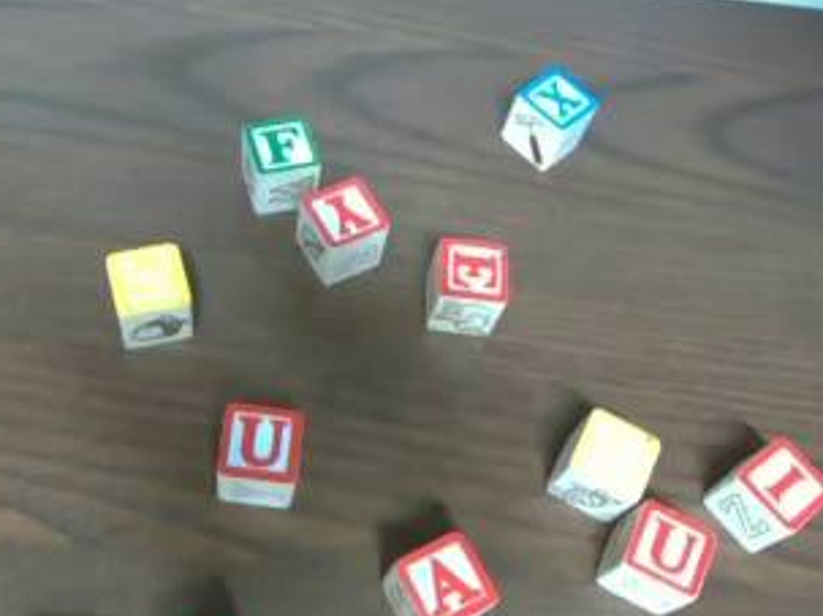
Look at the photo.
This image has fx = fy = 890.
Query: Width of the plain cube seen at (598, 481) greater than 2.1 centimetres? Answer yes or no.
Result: Yes
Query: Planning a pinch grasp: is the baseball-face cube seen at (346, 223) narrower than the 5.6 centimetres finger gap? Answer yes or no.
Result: Yes
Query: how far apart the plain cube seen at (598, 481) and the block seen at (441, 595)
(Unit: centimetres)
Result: 8.0
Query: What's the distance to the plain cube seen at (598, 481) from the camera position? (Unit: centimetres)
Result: 34.4
